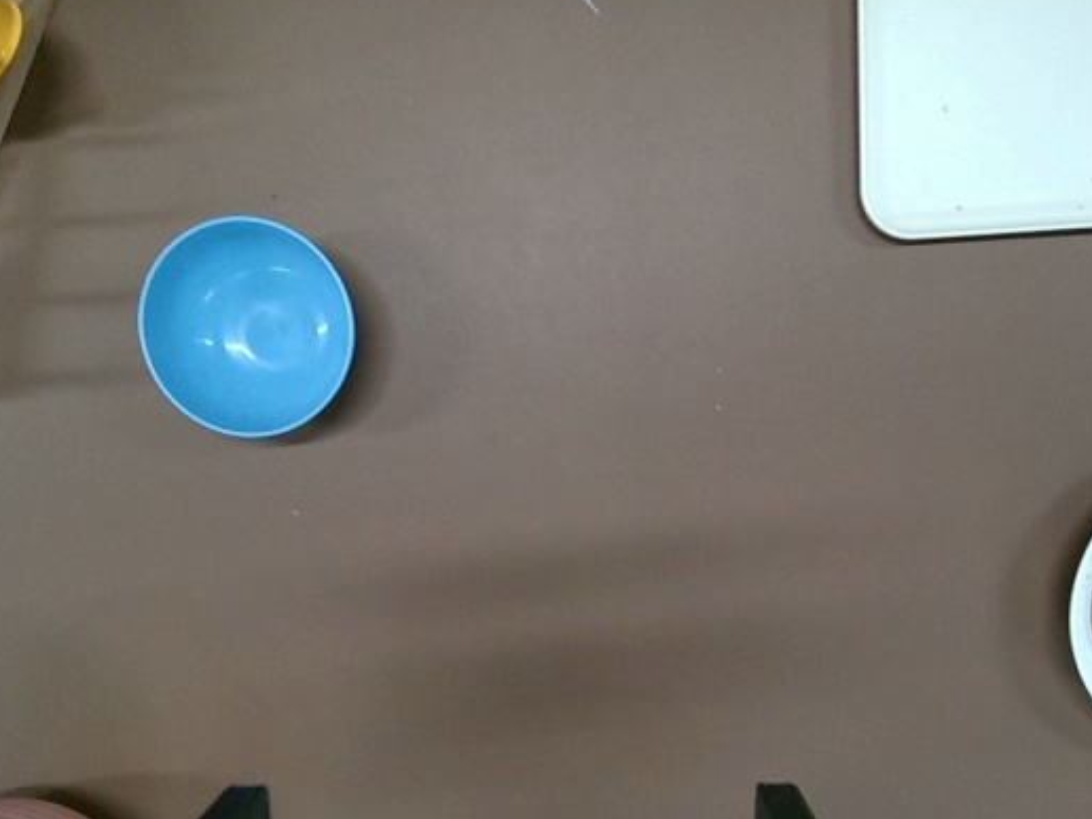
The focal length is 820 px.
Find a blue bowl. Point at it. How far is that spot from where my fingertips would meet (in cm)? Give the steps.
Where the fingertips would meet: pixel (516, 801), depth ~ 16.4 cm
Blue bowl: pixel (244, 307), depth ~ 54.2 cm
Ahead = object depth - fingertip depth = 54.2 - 16.4 = 37.8 cm
Right of the fingertips ~ -20.4 cm
Down from the fingertips ~ -18.4 cm
Straight-line distance = sqrt(ahead**2 + right**2 + down**2) = sqrt(37.8**2 + (-20.4)**2 + (-18.4)**2) = 46.7 cm
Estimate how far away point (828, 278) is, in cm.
54.6
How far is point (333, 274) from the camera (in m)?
0.502
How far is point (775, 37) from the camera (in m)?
0.524
